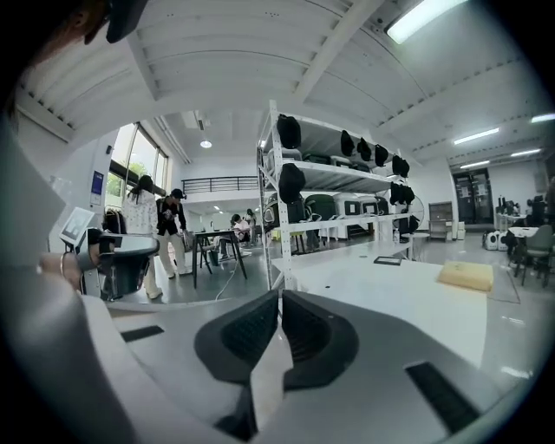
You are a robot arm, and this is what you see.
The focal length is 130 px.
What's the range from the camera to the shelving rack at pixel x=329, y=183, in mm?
1337 millimeters
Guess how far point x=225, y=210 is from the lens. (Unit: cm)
624.9 centimeters
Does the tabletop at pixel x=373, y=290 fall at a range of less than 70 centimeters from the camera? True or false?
true
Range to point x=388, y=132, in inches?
77.7 inches
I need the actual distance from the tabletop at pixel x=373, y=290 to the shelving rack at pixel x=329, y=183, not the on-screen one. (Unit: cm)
120.6 centimeters
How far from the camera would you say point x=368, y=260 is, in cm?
69.6 centimeters
